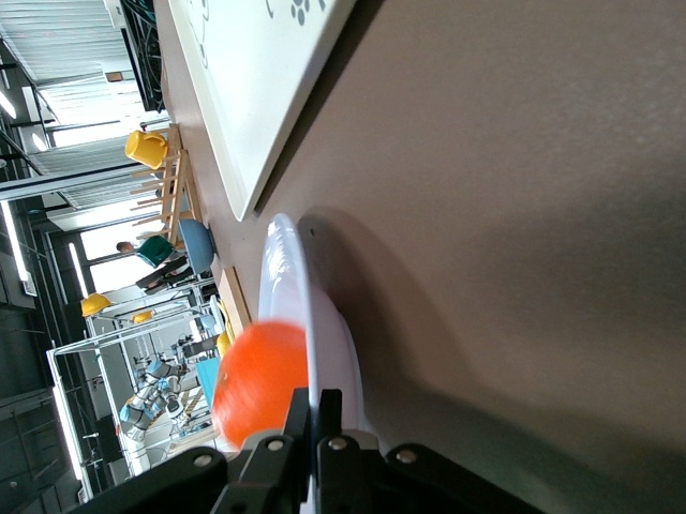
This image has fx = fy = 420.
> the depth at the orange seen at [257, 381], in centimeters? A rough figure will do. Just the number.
20
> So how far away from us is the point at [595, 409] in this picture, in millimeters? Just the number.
95
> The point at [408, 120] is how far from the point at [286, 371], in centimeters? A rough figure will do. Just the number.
13
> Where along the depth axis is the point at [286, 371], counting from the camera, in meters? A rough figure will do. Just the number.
0.20
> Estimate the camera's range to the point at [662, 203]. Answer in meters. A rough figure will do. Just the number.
0.07
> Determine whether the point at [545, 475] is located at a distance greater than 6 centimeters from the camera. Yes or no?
yes
